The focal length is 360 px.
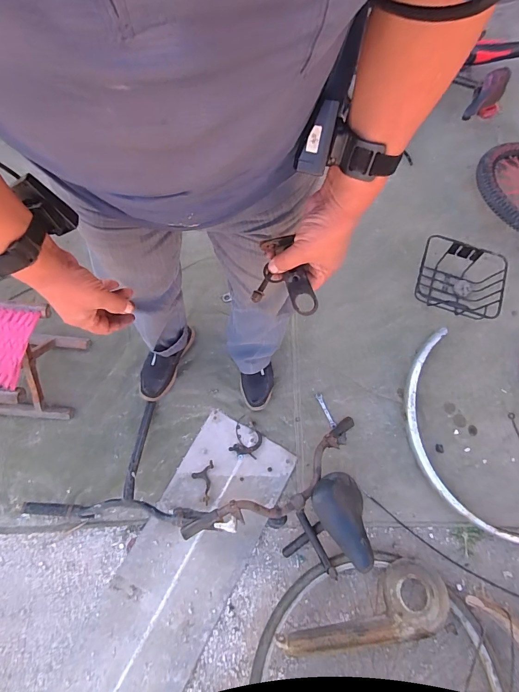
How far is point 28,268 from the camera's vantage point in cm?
39.3

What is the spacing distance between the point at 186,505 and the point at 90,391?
0.453 m

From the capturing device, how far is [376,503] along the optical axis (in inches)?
39.57

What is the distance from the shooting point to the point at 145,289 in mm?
700

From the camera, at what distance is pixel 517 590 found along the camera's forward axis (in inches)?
36.00

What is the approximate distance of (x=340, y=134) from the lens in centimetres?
36.3

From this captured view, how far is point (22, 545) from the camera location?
98.3 cm

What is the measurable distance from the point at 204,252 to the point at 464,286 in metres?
0.898

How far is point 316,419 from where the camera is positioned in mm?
1093

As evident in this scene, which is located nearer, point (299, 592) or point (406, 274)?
point (299, 592)

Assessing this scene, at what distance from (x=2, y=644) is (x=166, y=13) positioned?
131.6 cm

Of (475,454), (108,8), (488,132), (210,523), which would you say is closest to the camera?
(108,8)

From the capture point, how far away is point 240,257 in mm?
642

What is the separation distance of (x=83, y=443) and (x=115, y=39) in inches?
43.44

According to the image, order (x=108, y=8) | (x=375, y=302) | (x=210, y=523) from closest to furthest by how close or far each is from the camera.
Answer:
(x=108, y=8), (x=210, y=523), (x=375, y=302)

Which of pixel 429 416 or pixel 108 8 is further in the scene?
pixel 429 416

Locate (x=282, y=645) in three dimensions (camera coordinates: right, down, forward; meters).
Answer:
(0.055, 0.702, 0.839)

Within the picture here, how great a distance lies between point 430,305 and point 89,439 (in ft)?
3.831

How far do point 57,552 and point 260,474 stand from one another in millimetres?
591

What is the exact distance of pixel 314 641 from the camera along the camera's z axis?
0.855 metres

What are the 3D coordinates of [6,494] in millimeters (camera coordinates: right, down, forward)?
(-710, 418, 1006)

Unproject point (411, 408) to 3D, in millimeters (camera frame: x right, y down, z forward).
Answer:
(447, 182, 1050)

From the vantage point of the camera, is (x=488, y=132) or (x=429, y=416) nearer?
(x=429, y=416)
